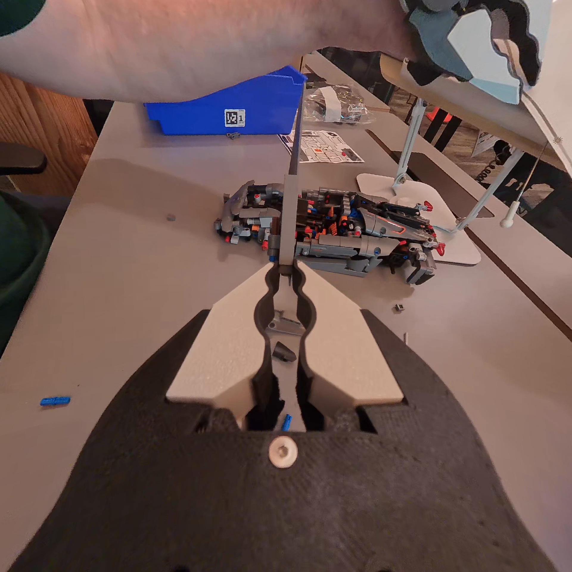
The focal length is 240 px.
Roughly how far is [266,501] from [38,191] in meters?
0.898

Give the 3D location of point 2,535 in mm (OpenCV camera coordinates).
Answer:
(-161, 141, 136)

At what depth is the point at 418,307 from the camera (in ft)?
0.954

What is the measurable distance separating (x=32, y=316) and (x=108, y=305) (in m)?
0.057

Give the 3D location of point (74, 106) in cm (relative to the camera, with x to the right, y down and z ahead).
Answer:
(-51.6, -43.9, 58.6)

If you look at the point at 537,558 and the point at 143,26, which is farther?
the point at 143,26

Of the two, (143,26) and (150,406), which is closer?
(150,406)

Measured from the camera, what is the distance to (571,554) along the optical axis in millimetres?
171

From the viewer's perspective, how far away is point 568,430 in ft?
0.745

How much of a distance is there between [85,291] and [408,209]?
373mm

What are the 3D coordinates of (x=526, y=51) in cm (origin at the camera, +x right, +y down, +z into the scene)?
(19.5, -19.0, 19.5)

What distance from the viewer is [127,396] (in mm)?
63

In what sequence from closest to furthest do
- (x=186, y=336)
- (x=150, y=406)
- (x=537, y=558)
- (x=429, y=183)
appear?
(x=537, y=558)
(x=150, y=406)
(x=186, y=336)
(x=429, y=183)

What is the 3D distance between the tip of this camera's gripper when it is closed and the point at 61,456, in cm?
19.8

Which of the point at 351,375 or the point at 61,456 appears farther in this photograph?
the point at 61,456

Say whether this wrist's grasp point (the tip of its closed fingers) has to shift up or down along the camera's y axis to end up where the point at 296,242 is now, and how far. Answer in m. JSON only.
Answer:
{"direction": "up", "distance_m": 0.035}

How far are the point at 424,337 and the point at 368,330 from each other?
0.223 m

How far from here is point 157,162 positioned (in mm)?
391

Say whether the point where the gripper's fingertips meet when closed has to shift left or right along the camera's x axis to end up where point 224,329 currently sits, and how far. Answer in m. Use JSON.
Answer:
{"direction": "left", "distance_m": 0.022}

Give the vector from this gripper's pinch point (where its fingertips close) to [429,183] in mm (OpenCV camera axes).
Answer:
(299, -198, 348)

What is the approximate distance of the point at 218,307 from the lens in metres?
0.095

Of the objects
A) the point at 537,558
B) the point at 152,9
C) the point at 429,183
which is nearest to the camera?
the point at 537,558

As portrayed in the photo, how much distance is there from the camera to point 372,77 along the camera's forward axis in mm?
2217

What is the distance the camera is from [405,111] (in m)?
3.270

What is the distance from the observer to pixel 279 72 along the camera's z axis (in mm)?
533

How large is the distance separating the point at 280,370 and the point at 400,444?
0.173 meters

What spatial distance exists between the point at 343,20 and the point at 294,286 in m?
0.245
